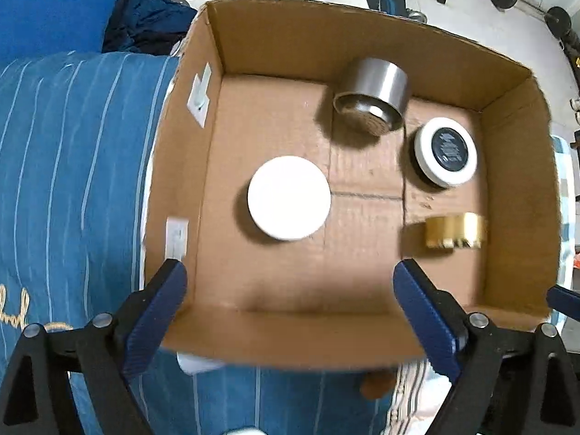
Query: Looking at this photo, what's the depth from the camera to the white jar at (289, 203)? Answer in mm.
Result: 222 millimeters.
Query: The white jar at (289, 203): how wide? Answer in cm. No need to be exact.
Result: 7 centimeters.
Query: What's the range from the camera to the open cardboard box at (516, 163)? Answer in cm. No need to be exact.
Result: 23 centimeters.
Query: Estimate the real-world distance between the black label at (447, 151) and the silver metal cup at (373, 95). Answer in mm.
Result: 103 millimeters.
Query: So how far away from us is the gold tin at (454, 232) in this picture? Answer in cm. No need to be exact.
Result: 21 centimeters.
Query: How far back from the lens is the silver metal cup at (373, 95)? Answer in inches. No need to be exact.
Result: 9 inches.
